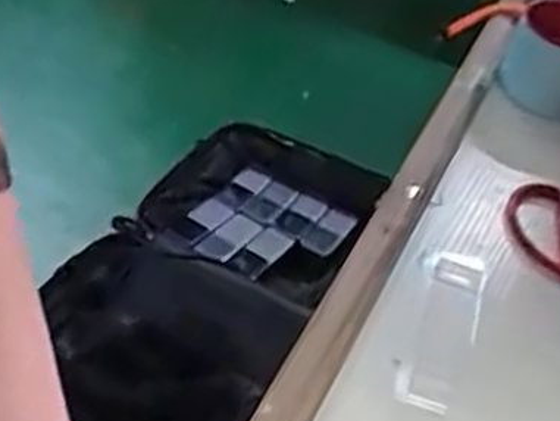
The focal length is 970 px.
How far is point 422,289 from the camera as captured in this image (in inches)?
23.65

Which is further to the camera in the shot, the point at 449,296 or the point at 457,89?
the point at 457,89

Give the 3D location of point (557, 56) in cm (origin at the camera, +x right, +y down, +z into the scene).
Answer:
(21.5, -11.9, 77.3)

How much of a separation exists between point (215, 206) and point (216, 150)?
10.1 cm

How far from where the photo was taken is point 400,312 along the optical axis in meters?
0.583

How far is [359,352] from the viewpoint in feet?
1.802

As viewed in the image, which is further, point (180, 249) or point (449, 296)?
point (180, 249)

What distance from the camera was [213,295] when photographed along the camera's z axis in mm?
1345

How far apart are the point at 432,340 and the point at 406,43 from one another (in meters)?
1.542

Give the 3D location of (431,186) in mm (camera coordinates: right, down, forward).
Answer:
(105, -17, 682)

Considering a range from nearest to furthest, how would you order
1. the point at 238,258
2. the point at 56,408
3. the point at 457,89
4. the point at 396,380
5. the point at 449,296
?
the point at 56,408
the point at 396,380
the point at 449,296
the point at 457,89
the point at 238,258

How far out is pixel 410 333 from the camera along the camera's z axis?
573 millimetres

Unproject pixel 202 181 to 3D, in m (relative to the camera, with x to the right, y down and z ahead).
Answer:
(-0.125, -0.046, 1.561)

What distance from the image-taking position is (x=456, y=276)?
617 millimetres

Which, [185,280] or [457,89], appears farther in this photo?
[185,280]

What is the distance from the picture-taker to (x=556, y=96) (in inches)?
31.06

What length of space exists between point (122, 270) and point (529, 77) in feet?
2.465

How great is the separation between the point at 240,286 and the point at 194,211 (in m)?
0.221

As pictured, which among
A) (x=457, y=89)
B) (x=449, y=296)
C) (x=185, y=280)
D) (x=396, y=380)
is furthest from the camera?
(x=185, y=280)

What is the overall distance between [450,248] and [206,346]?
30.19 inches

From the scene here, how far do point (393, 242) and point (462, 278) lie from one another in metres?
0.049

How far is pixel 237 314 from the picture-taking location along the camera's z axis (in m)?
1.331

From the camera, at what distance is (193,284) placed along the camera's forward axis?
1355mm
